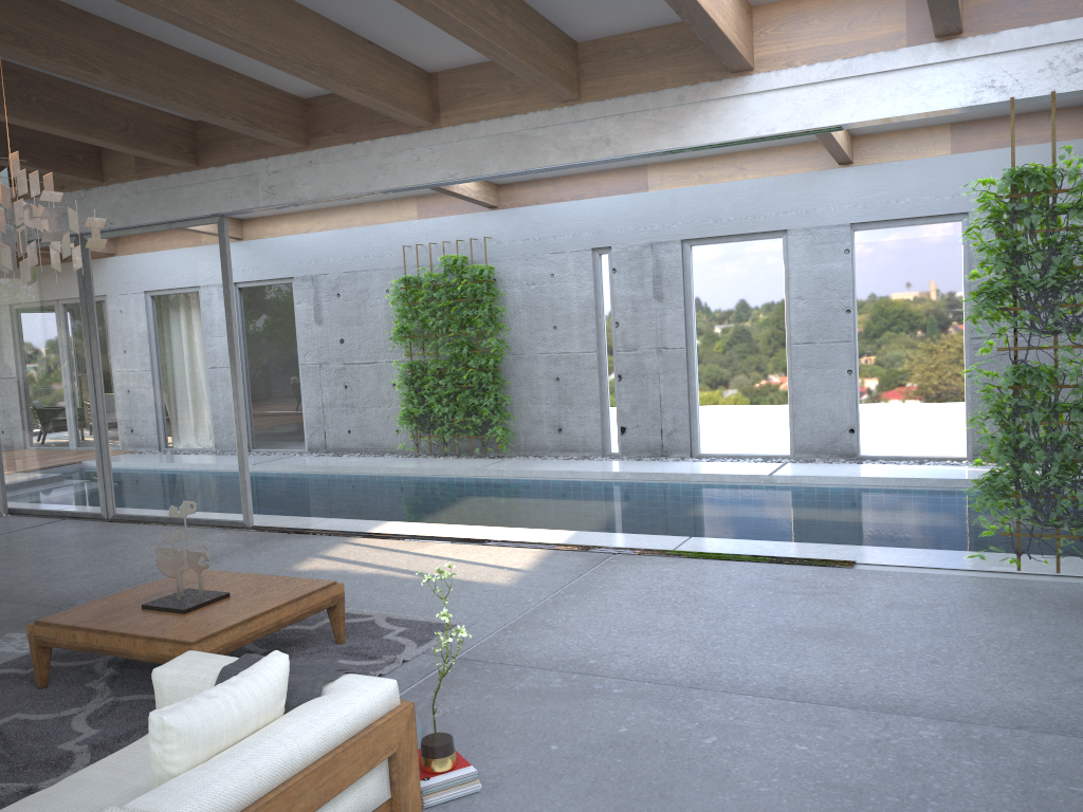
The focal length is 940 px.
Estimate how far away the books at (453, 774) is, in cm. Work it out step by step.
Opposite edges: (419, 776), (476, 769)
Real size ~ 20.8 cm
Apparent size = sqrt((476 - 419)**2 + (776 - 769)**2) = 57 px
Distance = focal length * real size / apparent size = 940 * 20.8 / 57 = 343.0 cm
